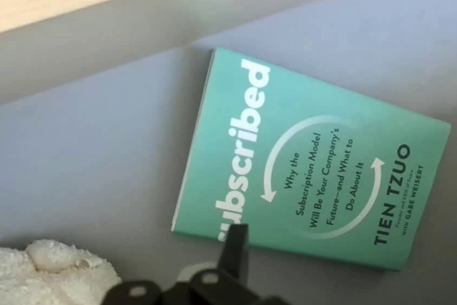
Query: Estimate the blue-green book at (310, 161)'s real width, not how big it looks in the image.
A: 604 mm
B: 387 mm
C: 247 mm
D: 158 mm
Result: D: 158 mm
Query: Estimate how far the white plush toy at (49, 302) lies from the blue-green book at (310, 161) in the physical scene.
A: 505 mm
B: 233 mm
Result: B: 233 mm
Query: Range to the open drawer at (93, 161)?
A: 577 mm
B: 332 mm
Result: B: 332 mm
